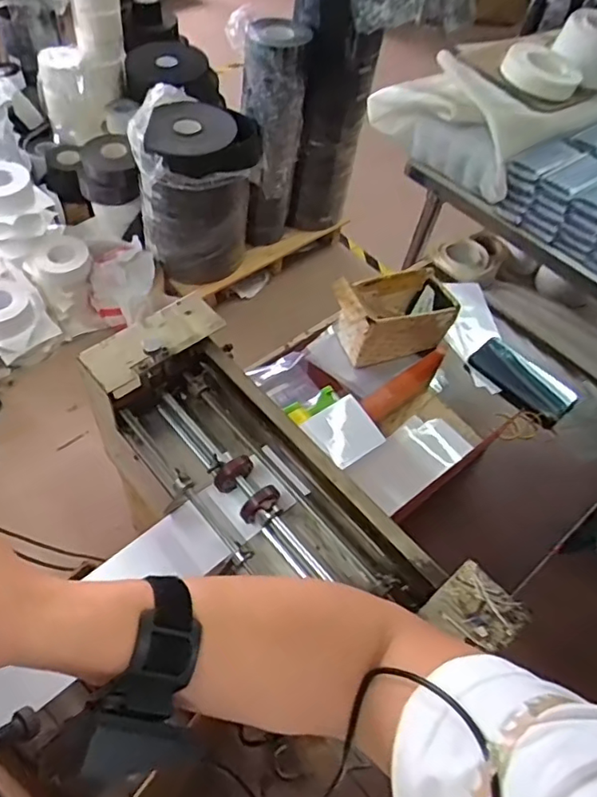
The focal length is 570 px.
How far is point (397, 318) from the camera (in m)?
0.85
